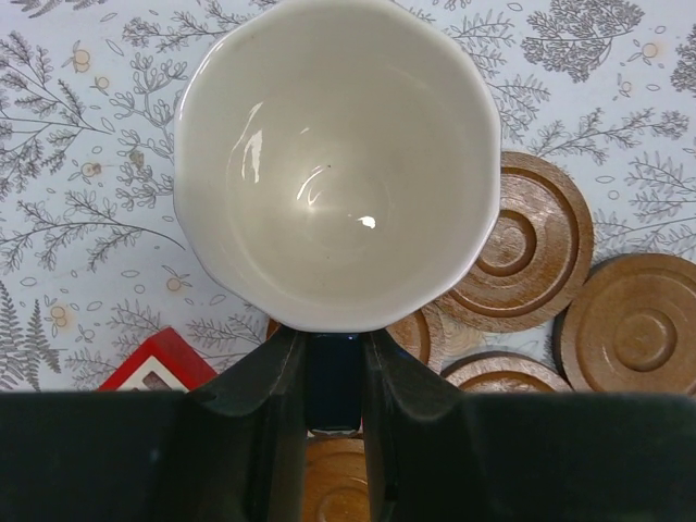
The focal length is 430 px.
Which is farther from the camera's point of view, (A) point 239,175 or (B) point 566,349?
(B) point 566,349

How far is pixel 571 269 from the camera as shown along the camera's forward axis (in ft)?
0.845

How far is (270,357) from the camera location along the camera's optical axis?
9.6 cm

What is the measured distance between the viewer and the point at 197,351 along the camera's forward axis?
273 mm

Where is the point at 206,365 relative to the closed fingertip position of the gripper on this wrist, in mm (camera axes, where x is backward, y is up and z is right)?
(-121, -46, -83)

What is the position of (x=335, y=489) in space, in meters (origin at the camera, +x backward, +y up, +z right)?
(-0.269, -0.143, -0.003)

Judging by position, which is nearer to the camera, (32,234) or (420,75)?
(420,75)

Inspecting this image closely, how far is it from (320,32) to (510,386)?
23.5cm

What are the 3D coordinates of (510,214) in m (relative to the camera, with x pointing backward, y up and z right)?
(-0.258, 0.030, 0.104)

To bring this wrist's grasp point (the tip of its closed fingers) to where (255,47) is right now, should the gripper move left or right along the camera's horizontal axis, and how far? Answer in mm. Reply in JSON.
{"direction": "left", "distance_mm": 20}

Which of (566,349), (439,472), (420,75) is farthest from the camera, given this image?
(566,349)

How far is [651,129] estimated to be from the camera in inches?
10.36

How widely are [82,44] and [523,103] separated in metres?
0.277

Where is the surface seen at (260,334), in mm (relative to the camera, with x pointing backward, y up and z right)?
(-272, -44, -50)

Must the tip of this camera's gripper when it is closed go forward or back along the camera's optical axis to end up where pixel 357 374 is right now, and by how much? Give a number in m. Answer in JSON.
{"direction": "back", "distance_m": 0.034}

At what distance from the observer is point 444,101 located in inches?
4.20

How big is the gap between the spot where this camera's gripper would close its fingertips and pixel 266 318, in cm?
13.1

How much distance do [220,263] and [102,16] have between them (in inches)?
9.74

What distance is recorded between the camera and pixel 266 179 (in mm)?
123

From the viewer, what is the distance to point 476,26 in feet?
0.853

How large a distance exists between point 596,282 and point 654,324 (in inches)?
1.91

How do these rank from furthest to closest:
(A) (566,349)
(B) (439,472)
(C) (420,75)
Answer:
(A) (566,349) > (C) (420,75) > (B) (439,472)

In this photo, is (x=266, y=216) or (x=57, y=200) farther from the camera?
(x=57, y=200)

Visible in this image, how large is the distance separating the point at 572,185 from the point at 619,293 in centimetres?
7.3

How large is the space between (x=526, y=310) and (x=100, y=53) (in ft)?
1.011

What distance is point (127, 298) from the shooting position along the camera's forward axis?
27.2 centimetres

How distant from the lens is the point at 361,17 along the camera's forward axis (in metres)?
0.103
